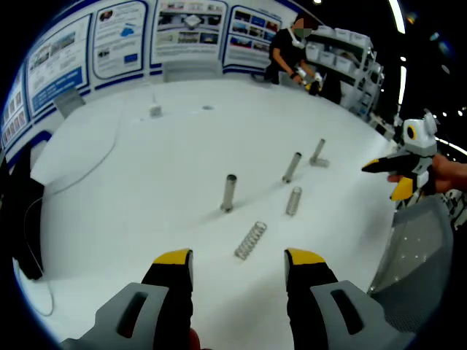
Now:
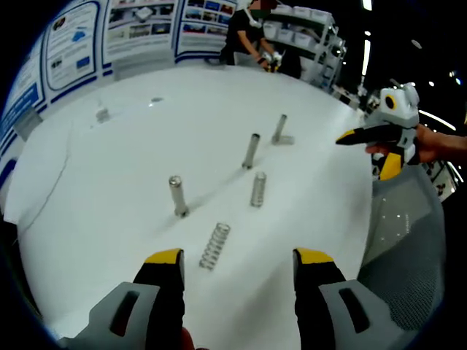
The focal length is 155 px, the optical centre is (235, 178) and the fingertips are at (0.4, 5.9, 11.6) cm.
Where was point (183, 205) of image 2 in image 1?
[230, 202]
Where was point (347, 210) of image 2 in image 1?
[366, 231]
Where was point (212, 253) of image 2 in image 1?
[247, 246]
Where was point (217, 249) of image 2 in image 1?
[252, 244]
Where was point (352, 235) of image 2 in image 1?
[367, 254]
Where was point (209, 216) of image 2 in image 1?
[250, 215]
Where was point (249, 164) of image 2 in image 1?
[288, 178]
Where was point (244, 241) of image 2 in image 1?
[276, 241]
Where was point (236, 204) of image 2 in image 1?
[273, 210]
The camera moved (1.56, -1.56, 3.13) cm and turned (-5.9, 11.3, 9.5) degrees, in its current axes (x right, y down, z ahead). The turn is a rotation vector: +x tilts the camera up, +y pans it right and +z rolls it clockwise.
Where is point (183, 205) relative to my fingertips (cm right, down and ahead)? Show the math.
Same point in image 1: (230, 202)
Lens distortion: too large to triangulate
Depth ~ 15.5 cm
Right of the camera ~ -5.5 cm
Down from the camera ~ 2.9 cm
From the fingertips = (right, down, depth) - fingertips = (-5.5, 2.9, 15.5) - (0.4, 5.9, 11.6) = (-5.9, -3.0, 3.9) cm
Between the fingers? no
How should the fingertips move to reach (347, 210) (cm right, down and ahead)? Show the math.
Same point in image 1: (366, 231)
Lens distortion: too large to triangulate
Depth ~ 21.7 cm
Right of the camera ~ 19.7 cm
Down from the camera ~ 5.6 cm
From the fingertips = (right, down, depth) - fingertips = (19.7, 5.6, 21.7) - (0.4, 5.9, 11.6) = (19.3, -0.3, 10.1) cm
Between the fingers? no
